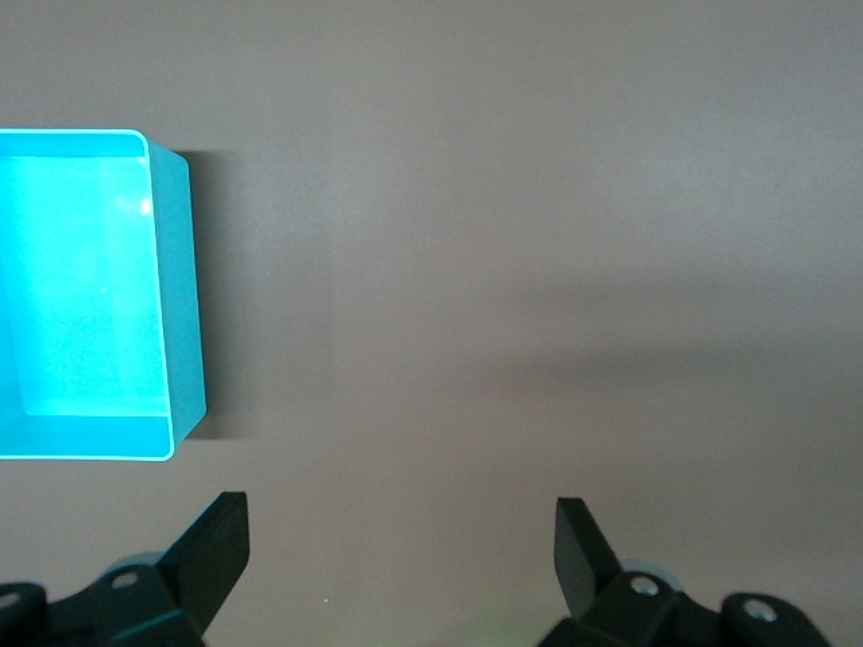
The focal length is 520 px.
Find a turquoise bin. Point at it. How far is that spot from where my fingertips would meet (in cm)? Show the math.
Where the fingertips would meet: at (402, 526), depth ≈ 16.4 cm
Turquoise bin: at (100, 330), depth ≈ 60.6 cm
Ahead = object depth − fingertip depth = 60.6 − 16.4 = 44.2 cm
Right of the fingertips ≈ -38.1 cm
Down from the fingertips ≈ -6.0 cm
Distance = √(ahead² + right² + down²) = √(44.2² + (-38.1)² + (-6.0)²) = 58.7 cm
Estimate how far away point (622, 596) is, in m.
0.102
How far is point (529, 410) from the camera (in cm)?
62.1
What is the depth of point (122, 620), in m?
0.094
